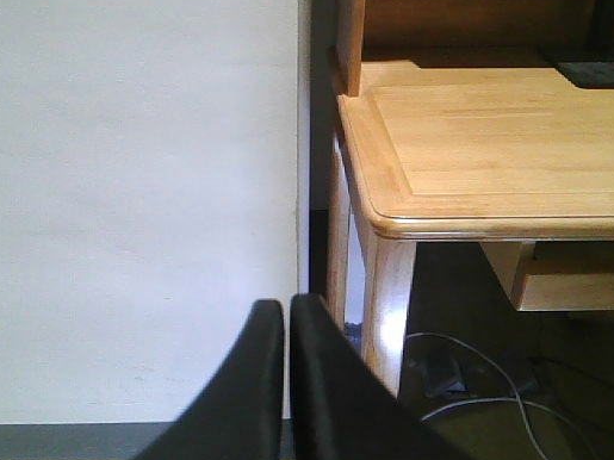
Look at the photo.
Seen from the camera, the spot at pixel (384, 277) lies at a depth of 57.4 cm.
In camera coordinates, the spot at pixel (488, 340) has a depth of 143.2 cm.
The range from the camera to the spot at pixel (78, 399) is 104.4 cm.
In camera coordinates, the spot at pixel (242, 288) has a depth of 92.1 cm.
